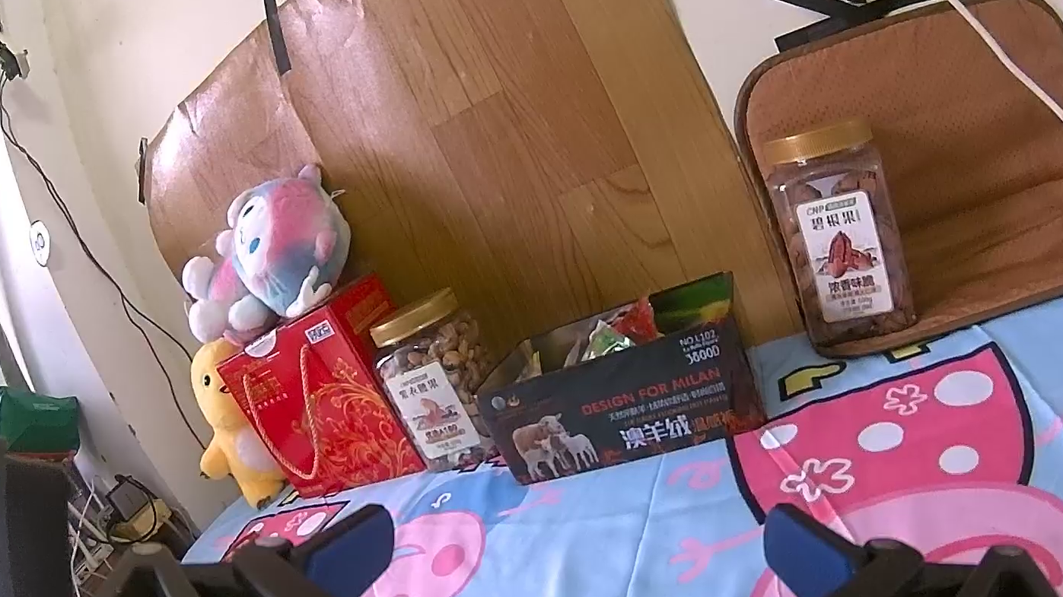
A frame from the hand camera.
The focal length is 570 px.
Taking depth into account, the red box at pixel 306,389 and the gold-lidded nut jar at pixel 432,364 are 142mm apart.
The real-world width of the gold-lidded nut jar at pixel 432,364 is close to 99mm.
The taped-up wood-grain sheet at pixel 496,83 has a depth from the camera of 483mm.
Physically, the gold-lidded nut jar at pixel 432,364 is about 156mm in length.
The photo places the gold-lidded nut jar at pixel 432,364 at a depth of 484mm.
